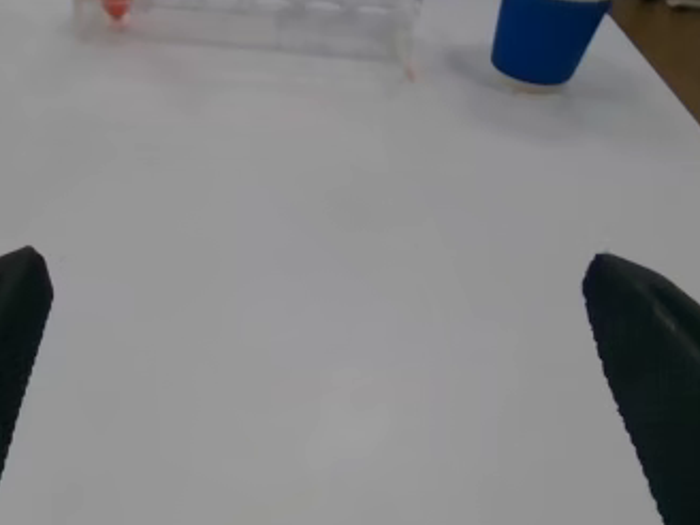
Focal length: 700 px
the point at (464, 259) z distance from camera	36 cm.
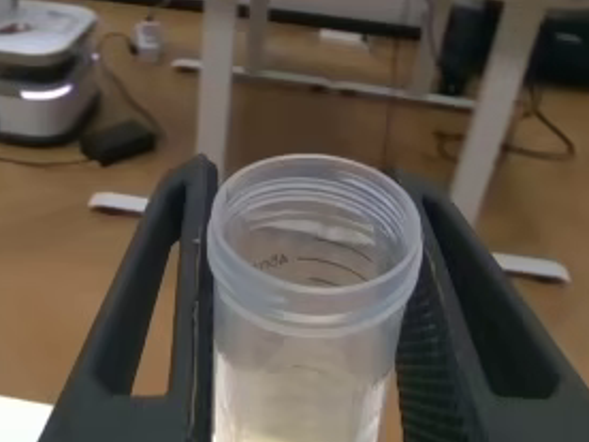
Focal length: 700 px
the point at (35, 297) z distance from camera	143 cm.
